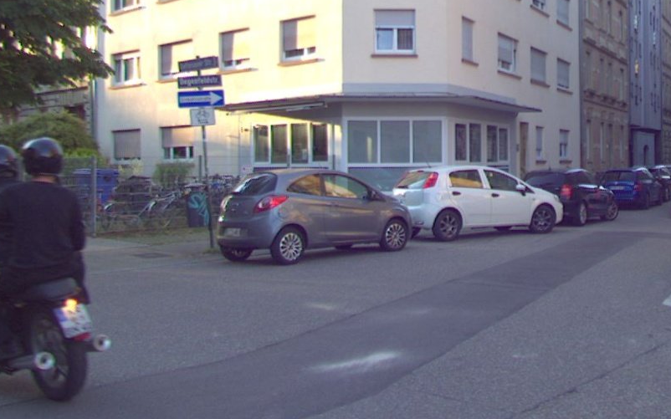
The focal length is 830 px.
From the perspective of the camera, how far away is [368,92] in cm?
2339

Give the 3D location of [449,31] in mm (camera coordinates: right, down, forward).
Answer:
(3245, -4918, 23355)

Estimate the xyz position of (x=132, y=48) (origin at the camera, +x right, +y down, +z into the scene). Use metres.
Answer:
(-7.46, -5.95, 32.87)

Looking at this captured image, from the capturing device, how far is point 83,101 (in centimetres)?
3597

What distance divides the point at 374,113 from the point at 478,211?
24.1ft

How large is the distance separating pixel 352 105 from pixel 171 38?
9.89 meters

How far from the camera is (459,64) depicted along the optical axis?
79.1ft

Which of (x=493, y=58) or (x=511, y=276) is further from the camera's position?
(x=493, y=58)

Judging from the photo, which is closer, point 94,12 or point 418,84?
point 94,12

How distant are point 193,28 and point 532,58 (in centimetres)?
1227

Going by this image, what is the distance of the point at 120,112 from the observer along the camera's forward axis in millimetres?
33756

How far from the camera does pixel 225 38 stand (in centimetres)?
2815

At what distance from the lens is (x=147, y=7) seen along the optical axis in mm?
31828

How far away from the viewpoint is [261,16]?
26.4 meters

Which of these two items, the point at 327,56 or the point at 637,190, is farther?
the point at 637,190

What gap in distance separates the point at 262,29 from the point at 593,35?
19.7 meters

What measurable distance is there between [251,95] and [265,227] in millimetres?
14252

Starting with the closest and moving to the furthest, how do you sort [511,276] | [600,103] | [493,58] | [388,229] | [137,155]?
[511,276] < [388,229] < [493,58] < [137,155] < [600,103]

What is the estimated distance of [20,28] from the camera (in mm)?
14980

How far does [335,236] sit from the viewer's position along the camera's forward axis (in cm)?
1405

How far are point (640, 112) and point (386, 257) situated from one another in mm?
40871

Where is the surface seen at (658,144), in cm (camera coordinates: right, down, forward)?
(2352, -450, 5807)

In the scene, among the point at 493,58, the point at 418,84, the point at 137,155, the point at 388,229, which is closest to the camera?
the point at 388,229
